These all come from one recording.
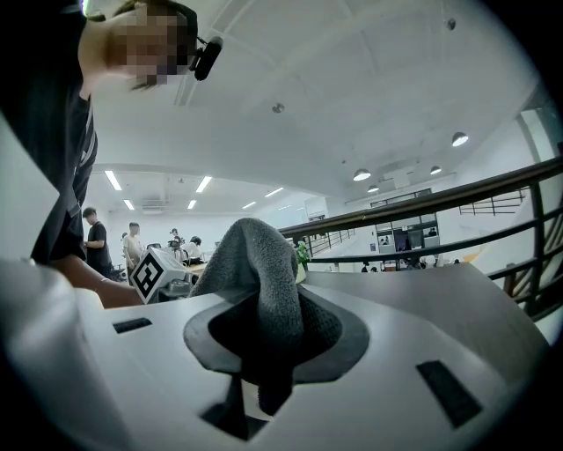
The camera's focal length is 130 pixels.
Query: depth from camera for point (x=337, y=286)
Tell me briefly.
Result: Point (x=337, y=286) sits about 1.5 feet away.
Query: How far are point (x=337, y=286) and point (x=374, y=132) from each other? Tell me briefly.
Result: Close to 15.6 feet.
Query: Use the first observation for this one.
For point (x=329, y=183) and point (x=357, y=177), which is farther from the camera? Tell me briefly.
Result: The farther one is point (x=329, y=183).
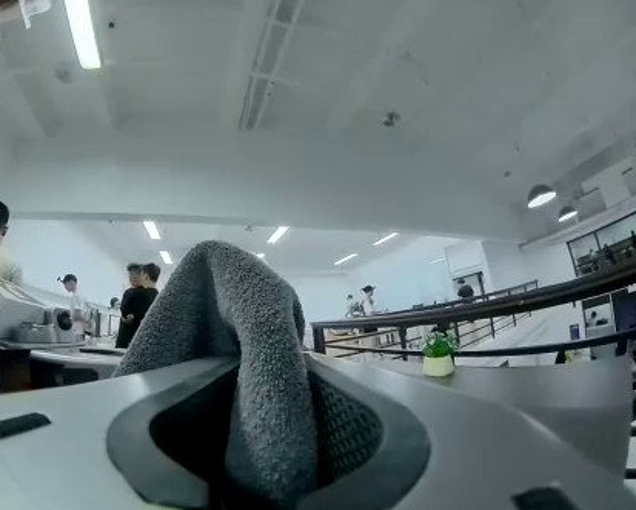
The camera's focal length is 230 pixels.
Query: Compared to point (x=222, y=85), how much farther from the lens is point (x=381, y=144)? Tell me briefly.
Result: Estimated 5.0 feet.
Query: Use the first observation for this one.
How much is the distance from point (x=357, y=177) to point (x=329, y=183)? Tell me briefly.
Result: Roughly 5.2 feet.
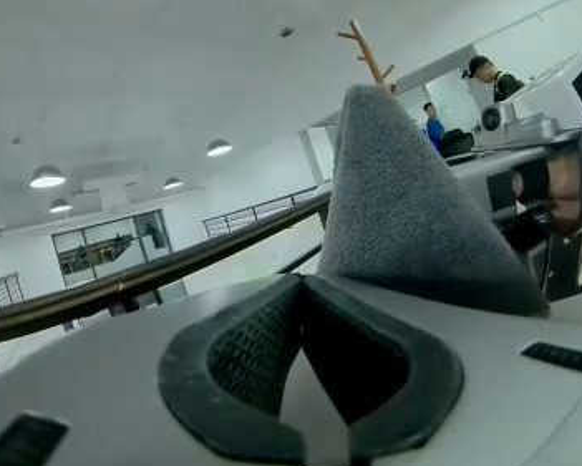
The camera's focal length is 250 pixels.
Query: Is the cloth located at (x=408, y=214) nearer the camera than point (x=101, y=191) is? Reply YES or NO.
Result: YES
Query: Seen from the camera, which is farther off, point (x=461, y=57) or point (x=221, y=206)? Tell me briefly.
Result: It would be point (x=221, y=206).
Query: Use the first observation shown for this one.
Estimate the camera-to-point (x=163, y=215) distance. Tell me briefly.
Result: It's about 17.8 feet away.
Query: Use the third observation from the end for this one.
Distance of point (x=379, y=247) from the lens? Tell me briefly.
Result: It's about 20.9 feet away.
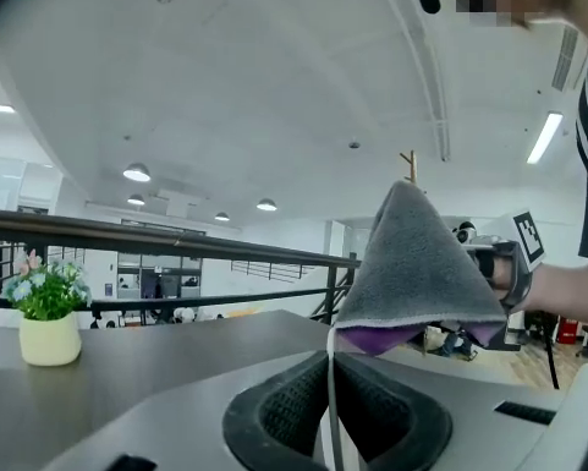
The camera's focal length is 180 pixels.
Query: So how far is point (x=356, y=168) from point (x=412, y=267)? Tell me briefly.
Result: approx 16.4 feet
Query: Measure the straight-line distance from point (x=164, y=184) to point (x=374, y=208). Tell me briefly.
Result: It comes to 20.8 feet.
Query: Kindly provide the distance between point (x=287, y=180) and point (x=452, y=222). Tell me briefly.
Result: ~15.1 feet
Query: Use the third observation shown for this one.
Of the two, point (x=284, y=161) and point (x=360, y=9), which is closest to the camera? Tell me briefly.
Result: That's point (x=360, y=9).
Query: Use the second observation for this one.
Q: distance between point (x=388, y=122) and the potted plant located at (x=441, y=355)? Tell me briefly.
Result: Close to 7.5 feet.
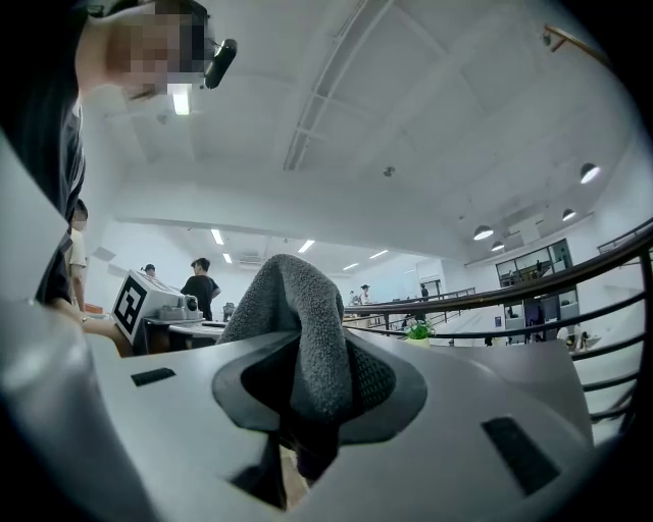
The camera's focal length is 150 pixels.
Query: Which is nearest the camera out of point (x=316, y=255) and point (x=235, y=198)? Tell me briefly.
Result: Point (x=235, y=198) is nearer the lens.
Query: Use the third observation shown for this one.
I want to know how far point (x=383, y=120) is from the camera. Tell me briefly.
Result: Approximately 0.3 feet.
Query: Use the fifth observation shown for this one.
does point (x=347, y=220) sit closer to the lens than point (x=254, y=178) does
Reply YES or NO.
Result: NO
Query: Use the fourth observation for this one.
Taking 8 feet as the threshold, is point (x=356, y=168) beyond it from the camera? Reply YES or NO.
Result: YES
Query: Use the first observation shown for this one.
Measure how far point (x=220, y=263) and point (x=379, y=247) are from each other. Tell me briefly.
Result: It's about 28.4 feet.
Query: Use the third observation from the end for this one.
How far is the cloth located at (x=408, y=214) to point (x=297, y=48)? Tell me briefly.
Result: Estimated: 16.3 feet.
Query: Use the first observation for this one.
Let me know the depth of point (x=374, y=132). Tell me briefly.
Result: About 10.0 feet from the camera.
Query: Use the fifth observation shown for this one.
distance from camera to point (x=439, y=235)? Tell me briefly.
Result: 13.5 feet, roughly.
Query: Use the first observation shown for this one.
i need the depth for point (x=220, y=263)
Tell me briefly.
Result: Estimated at 0.3 feet.
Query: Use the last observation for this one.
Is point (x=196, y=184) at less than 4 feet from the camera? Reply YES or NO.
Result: NO
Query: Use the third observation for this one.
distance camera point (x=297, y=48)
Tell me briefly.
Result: I'd estimate 12.4 feet.
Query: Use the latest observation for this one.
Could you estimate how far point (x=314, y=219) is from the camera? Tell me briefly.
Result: The camera is 8.8 feet from point (x=314, y=219).
